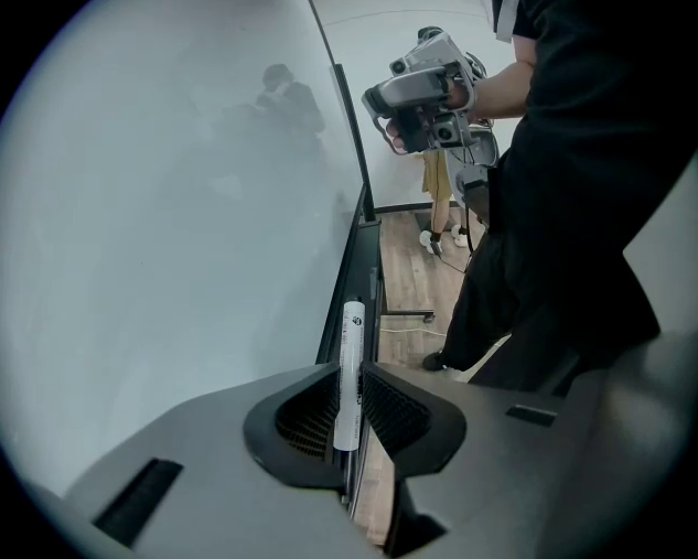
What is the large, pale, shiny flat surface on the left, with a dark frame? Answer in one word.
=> whiteboard
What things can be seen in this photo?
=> whiteboard, marker, gripper jaws, two people, handheld device, wooden floor
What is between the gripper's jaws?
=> a white marker
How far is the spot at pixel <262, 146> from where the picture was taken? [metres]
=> Depth: 0.089 m.
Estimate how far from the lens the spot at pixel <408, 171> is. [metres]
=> Approximately 1.364 m.
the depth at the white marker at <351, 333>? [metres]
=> The depth is 0.112 m.
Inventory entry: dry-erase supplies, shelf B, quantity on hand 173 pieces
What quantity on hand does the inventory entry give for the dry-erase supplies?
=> 173 pieces
